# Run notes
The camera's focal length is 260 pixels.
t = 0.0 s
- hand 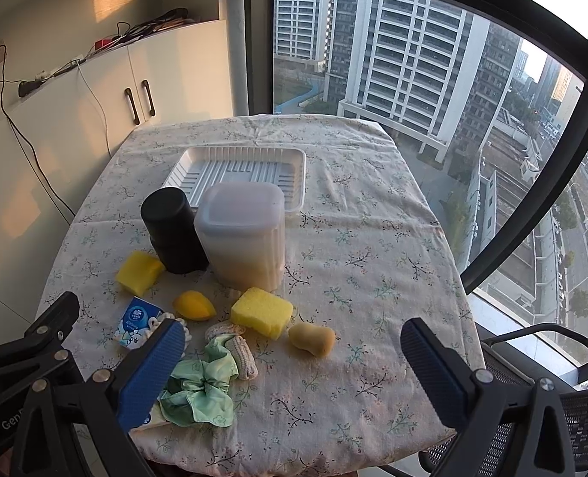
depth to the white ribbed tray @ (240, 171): 54.1 centimetres
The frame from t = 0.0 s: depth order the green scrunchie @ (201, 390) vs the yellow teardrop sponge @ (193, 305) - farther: the yellow teardrop sponge
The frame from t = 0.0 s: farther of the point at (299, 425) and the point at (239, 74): the point at (239, 74)
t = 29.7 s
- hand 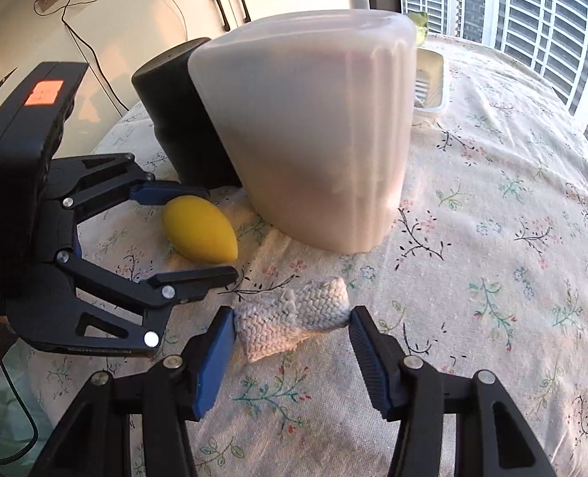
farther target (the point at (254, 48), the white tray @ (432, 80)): the white tray @ (432, 80)
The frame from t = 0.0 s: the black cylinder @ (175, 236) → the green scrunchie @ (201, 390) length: 20.2 centimetres
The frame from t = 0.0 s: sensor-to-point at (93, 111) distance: 50.9 centimetres
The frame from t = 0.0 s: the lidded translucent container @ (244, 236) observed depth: 29.1 centimetres
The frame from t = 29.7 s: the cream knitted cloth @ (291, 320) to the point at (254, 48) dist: 11.4 centimetres
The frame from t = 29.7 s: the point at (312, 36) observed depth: 7.2 centimetres
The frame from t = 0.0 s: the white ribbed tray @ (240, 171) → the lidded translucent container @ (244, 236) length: 29.2 centimetres
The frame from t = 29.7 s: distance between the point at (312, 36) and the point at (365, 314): 11.1 centimetres
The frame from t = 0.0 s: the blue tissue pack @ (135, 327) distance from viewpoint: 29.8 centimetres
